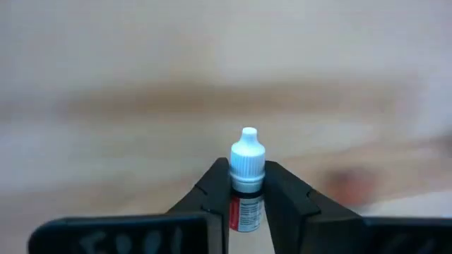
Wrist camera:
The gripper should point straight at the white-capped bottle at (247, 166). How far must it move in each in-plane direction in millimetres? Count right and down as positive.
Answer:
-3, -14
